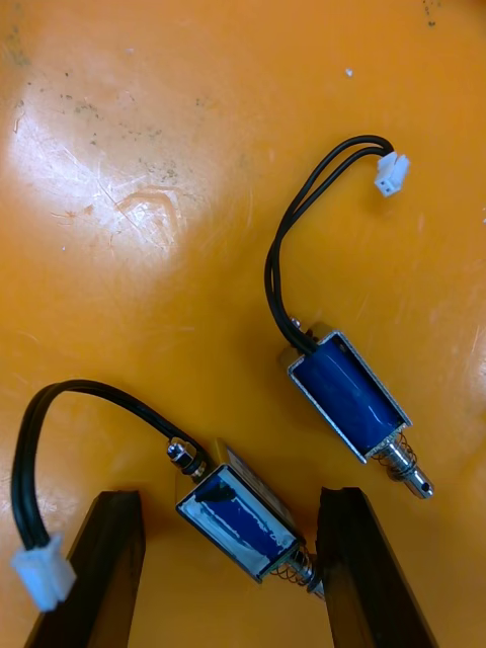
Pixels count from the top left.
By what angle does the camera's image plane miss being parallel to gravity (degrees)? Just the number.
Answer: 81
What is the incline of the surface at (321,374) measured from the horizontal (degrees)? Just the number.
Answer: 8
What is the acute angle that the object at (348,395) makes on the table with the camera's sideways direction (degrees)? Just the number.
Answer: 52
